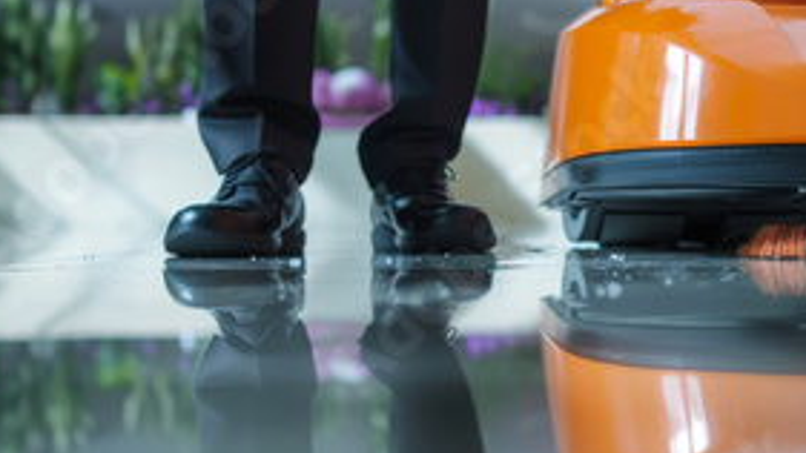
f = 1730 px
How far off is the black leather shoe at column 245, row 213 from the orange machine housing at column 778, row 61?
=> Approximately 0.76 metres.
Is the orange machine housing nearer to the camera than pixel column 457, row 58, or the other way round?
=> Going with the orange machine housing.
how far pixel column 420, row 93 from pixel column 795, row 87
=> Somewhere around 0.80 metres.
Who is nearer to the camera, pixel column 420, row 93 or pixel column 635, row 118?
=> Pixel column 635, row 118 is nearer the lens.
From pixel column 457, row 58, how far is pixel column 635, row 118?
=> Close to 0.56 metres.
